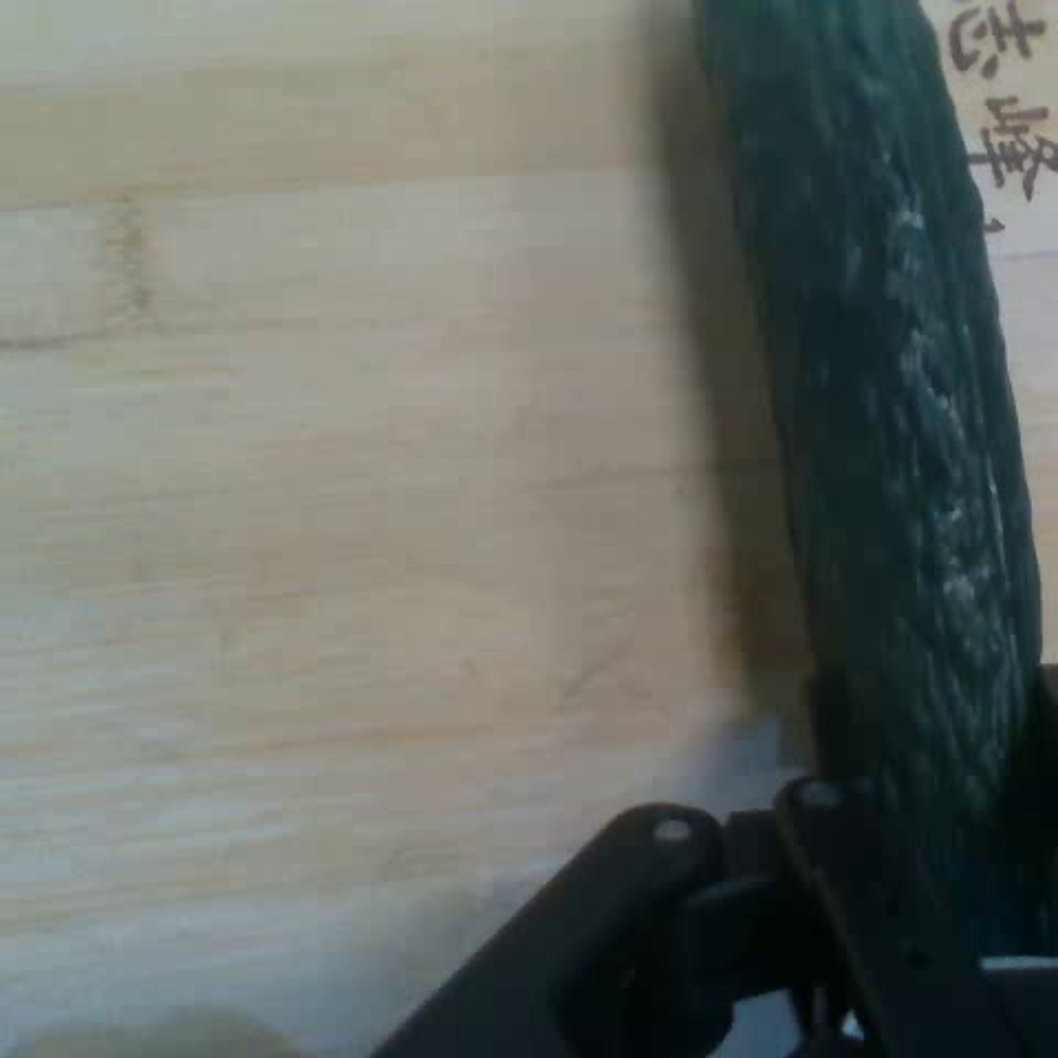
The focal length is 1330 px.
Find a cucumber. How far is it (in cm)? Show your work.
Location: (860, 219)
Opposite edges: (784, 495), (1018, 451)
Span in pixels = √((1018 - 784)² + (495 - 451)²) = 238 px
True span ≈ 3.7 cm
Depth = focal length · true span / span in pixels = 1330 · 3.7 / 238 = 20.7 cm
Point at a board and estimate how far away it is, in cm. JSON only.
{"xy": [400, 578], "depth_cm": 22.4}
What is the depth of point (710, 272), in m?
0.24
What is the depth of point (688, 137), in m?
0.25
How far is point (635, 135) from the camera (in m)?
0.25
